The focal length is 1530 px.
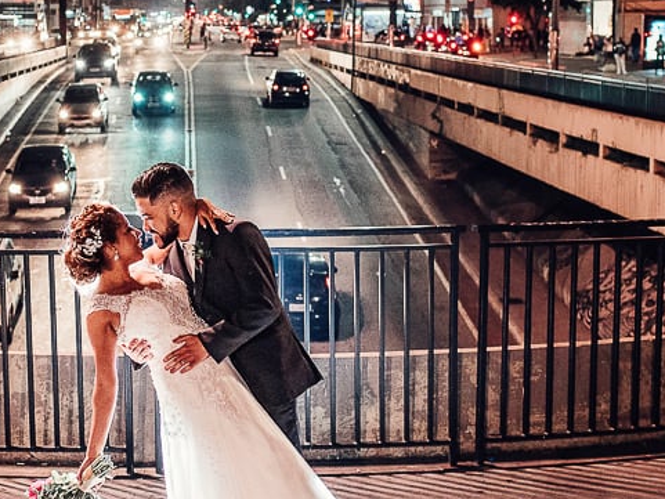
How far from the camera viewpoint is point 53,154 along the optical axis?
40252 millimetres

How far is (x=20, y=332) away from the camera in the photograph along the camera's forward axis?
2602 centimetres

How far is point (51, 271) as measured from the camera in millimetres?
8450

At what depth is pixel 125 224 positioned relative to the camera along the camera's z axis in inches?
226

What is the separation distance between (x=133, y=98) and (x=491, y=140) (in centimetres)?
2185

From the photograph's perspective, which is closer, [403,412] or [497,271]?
[403,412]

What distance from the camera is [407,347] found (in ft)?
28.0

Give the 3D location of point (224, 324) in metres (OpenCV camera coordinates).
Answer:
(-0.42, 0.29, 5.97)

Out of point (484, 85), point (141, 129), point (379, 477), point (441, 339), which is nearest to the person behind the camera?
point (379, 477)

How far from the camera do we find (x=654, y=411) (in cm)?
893

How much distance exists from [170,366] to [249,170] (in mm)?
45476

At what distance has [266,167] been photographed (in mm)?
51977

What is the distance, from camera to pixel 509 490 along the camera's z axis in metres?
8.12

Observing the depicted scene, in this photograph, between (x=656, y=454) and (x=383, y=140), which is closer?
(x=656, y=454)

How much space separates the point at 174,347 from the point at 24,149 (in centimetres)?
3633

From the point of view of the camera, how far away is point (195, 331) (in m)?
5.94

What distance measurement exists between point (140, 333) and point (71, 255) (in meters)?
0.43

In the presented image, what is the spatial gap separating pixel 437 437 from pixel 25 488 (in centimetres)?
251

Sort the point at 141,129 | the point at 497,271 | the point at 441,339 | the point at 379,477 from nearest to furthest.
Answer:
the point at 379,477, the point at 441,339, the point at 497,271, the point at 141,129

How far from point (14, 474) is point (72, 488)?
2405 mm

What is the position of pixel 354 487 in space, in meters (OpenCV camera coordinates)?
(0.11, 1.24, 8.08)

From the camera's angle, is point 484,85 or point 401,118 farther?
point 401,118

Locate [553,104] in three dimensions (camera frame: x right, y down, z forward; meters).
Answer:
(5.65, -3.73, 39.86)
